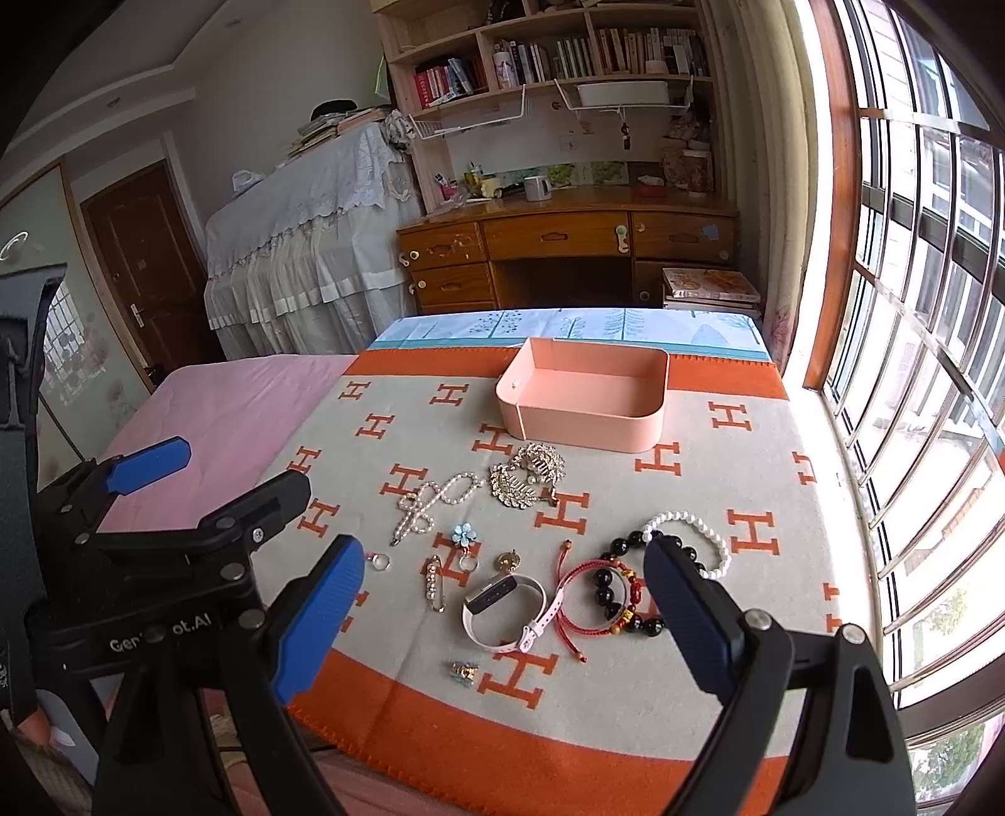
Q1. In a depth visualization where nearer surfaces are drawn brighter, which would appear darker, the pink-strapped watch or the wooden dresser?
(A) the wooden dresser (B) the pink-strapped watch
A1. (A)

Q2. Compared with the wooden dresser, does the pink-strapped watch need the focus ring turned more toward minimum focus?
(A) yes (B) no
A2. (A)

